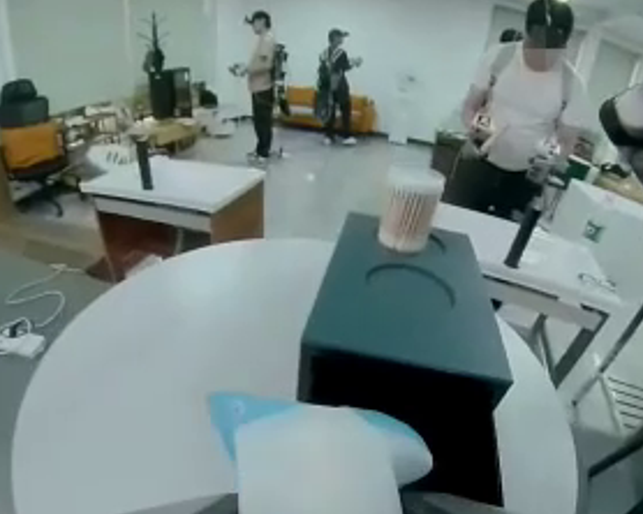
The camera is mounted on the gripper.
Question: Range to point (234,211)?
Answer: The depth is 1.297 metres.

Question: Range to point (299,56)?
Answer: The depth is 6.040 metres.

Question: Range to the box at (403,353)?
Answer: The depth is 0.236 metres.

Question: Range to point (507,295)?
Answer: The depth is 0.965 metres.

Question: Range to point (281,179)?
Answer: The depth is 3.938 metres.

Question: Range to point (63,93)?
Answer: The depth is 3.405 metres.

